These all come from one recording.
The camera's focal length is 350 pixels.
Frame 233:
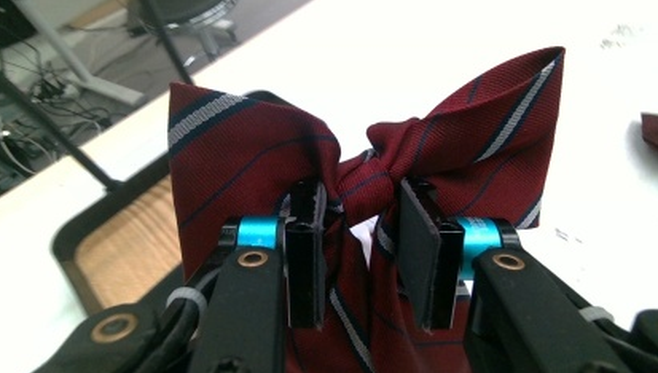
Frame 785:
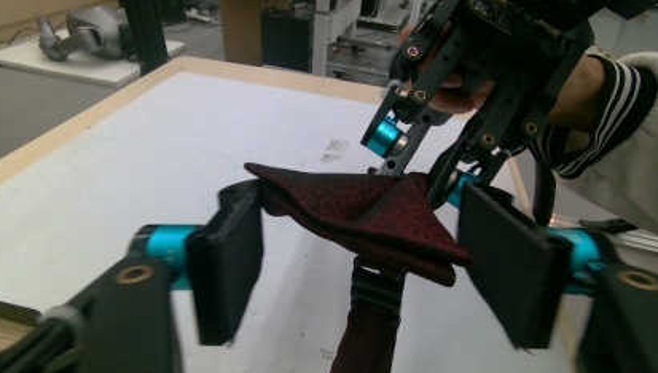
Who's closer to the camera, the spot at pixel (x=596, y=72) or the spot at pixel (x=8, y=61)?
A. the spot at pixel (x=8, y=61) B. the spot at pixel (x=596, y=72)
B.
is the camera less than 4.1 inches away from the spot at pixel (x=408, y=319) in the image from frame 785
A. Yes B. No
B.
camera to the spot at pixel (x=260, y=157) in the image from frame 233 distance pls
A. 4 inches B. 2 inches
A.
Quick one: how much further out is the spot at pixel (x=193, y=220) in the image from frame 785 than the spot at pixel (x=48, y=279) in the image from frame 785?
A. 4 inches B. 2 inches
B.
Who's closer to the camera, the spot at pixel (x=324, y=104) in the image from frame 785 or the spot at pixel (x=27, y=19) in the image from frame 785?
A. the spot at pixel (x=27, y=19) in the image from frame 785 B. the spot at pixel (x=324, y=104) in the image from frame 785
B.
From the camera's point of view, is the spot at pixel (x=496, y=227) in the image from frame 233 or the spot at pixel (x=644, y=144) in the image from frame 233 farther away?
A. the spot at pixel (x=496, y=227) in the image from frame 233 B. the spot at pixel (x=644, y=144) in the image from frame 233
B.
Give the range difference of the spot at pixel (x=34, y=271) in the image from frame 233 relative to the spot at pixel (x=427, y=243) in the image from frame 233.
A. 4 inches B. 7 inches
B.
